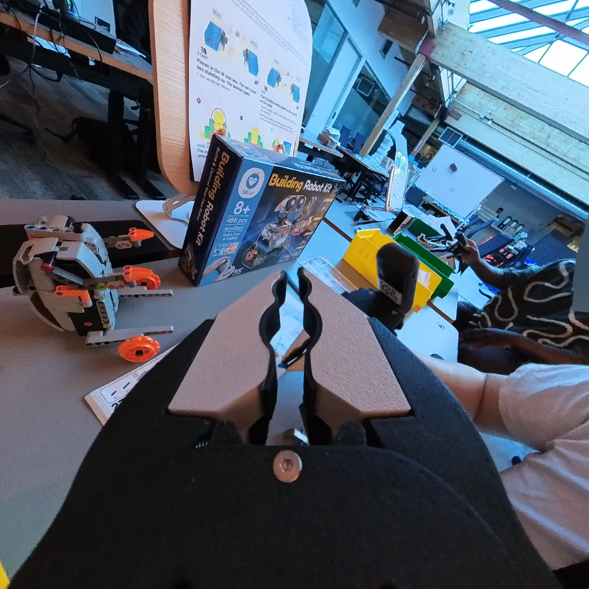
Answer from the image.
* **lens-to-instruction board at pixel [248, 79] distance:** 0.39 m
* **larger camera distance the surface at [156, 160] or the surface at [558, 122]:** the surface at [558, 122]
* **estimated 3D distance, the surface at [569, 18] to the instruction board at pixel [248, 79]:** 7.15 m
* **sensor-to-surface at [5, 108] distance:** 1.73 m
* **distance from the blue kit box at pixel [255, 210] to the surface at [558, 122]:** 6.59 m
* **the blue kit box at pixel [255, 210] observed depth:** 0.38 m
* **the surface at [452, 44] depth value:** 4.68 m
